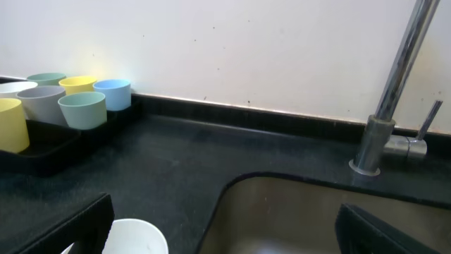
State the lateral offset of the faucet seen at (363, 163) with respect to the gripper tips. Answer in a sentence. The side-to-side move that centers the gripper on the faucet seen at (363, 163) is 22.3 cm to the right.
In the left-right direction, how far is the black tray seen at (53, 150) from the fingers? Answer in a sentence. Centering the tool tip on the black tray seen at (53, 150) calls for a sideways translation of 26.3 cm to the left.
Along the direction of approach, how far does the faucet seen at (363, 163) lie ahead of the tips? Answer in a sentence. Ignoring sideways offset, the faucet seen at (363, 163) is ahead of the fingertips along the tool axis by 23.9 cm.
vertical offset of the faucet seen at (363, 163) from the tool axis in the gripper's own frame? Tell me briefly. It's 15.0 cm down in the gripper's frame.
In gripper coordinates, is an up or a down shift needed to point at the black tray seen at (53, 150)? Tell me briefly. The gripper should go down.
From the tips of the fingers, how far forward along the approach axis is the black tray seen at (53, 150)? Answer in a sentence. The fingertips would come level with the black tray seen at (53, 150) after a forward move of 21.6 cm.
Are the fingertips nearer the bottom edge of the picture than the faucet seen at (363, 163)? Yes.
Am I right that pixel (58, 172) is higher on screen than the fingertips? Yes.
